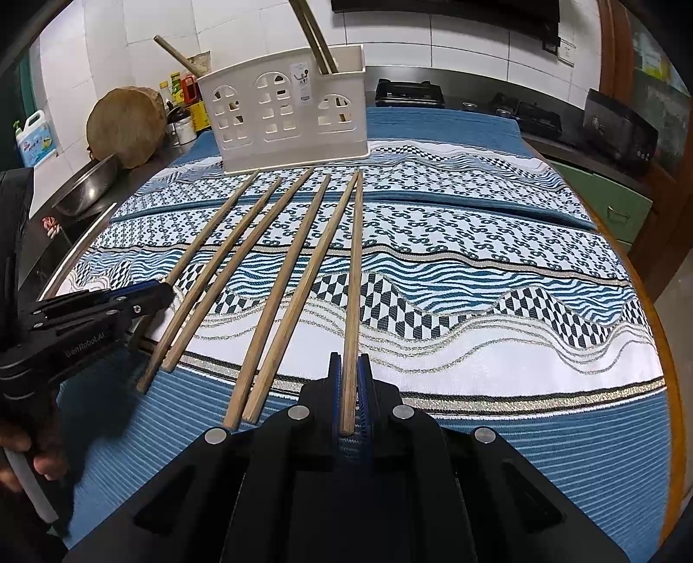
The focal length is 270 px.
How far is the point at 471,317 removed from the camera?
0.142 m

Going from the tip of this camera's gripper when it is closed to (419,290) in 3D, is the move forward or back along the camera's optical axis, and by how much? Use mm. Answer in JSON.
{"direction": "forward", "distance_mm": 29}

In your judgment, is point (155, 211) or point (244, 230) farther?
point (155, 211)

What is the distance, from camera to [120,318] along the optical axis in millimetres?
109

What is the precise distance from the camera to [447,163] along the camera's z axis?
265 mm

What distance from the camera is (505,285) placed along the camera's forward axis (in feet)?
0.503

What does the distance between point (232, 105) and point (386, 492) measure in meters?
0.363

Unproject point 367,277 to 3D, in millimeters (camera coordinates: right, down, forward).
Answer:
(14, -11, 168)

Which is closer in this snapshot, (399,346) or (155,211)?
(399,346)

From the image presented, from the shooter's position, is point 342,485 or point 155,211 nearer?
point 342,485

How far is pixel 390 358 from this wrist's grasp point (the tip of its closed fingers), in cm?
2.3

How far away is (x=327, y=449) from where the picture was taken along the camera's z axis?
6.8 cm

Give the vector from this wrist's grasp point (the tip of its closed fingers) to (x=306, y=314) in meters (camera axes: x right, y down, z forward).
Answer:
(-0.024, -0.025, 0.026)

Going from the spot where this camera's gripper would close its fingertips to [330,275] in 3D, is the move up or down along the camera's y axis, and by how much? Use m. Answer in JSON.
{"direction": "up", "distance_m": 0.049}

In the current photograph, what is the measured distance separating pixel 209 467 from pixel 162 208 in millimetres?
337

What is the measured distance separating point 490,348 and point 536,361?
3.1 centimetres

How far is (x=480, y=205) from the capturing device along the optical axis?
0.686 ft

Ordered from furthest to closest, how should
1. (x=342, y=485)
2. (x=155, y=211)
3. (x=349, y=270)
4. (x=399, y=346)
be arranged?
(x=155, y=211), (x=349, y=270), (x=399, y=346), (x=342, y=485)

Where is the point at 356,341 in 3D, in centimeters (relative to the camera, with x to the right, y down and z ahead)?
(0.6, 2.4, 14.0)

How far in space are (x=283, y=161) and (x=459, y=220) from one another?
0.214m

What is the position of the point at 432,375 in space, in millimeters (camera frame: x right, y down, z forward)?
(43, 40, 125)

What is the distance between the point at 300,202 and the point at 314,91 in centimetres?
12.8

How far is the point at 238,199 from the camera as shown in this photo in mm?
248

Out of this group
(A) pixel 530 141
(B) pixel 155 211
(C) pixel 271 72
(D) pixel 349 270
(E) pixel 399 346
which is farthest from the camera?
(A) pixel 530 141

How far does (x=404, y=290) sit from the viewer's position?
15.9 centimetres

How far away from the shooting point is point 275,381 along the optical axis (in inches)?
5.14

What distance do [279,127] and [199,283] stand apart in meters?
0.198
